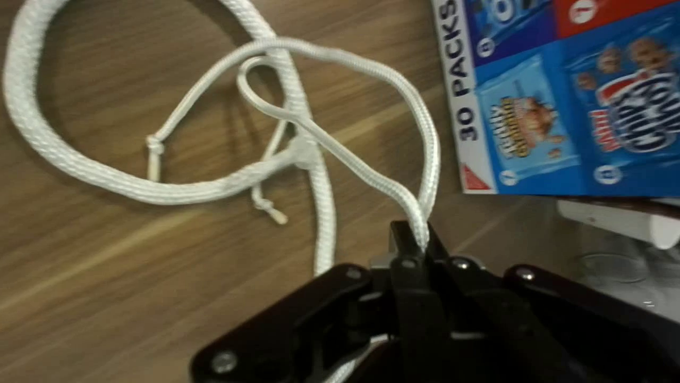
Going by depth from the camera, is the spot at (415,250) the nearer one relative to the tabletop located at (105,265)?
yes
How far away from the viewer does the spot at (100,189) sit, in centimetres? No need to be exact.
approximately 25 centimetres
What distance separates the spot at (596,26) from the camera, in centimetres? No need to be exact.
approximately 26 centimetres
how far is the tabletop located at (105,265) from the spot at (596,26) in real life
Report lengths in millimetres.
approximately 357 millimetres
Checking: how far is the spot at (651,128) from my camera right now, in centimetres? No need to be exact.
approximately 25 centimetres
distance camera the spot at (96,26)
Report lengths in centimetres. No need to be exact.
approximately 24 centimetres
